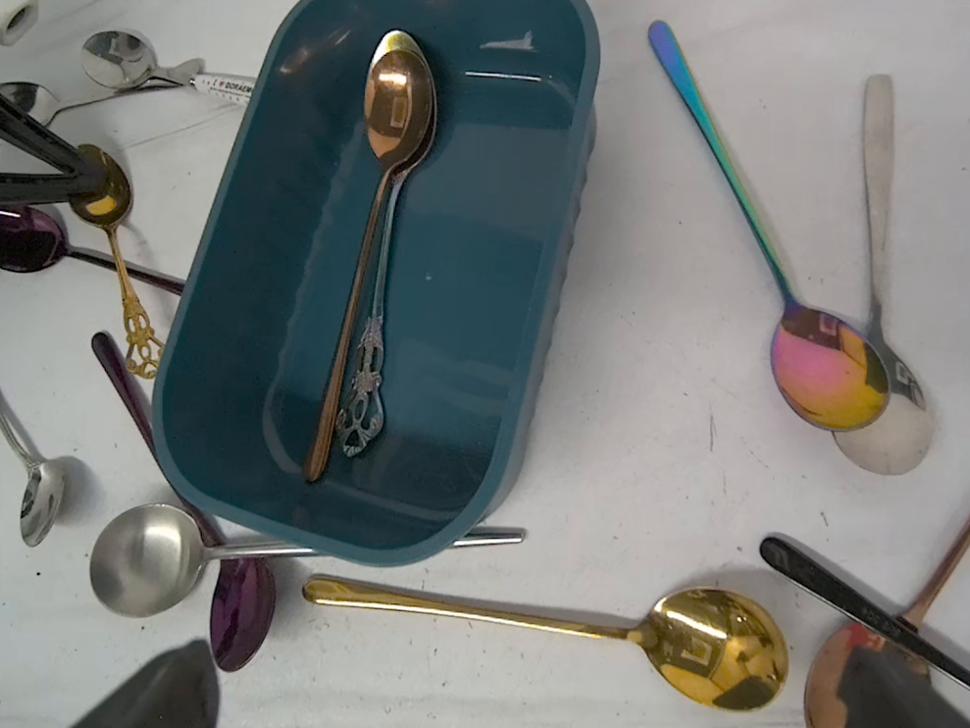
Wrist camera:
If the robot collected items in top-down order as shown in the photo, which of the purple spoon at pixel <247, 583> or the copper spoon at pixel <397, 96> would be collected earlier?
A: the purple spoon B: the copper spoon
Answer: B
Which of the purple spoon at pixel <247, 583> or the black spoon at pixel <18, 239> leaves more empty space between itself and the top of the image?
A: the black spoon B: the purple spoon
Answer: B
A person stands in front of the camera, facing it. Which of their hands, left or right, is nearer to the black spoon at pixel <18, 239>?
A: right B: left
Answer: A
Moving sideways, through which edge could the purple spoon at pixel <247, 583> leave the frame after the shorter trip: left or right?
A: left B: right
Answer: A
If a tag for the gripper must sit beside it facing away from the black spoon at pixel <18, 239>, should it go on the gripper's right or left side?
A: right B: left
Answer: A
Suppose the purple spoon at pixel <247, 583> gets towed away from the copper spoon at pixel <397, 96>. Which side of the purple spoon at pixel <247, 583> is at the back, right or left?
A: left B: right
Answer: B
